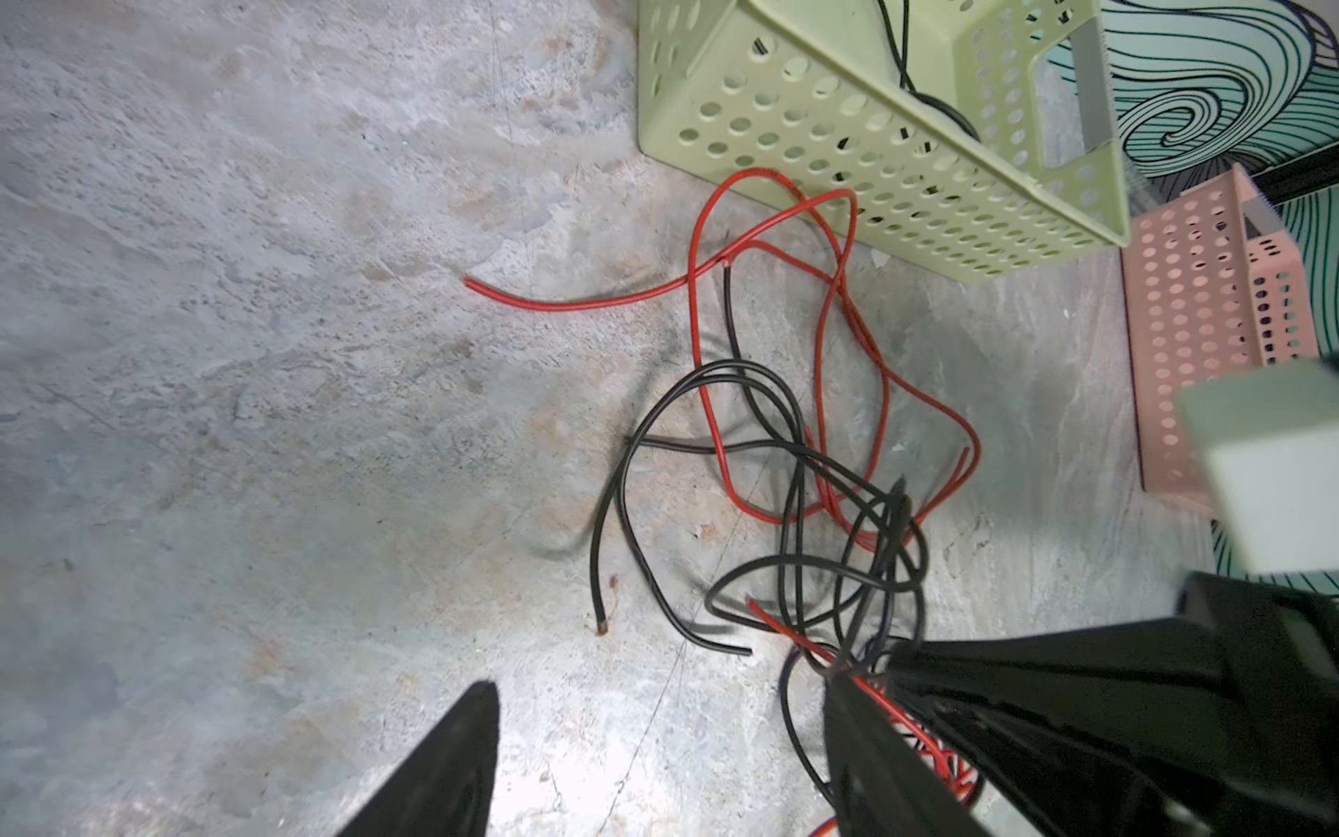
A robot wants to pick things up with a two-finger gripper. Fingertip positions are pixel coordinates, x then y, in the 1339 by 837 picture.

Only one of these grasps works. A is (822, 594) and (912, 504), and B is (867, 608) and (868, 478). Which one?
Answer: B

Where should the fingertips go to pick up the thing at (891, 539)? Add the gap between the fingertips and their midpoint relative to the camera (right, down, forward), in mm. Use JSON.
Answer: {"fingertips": [[817, 529], [819, 608]], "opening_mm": 32, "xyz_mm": [73, 60, 215]}

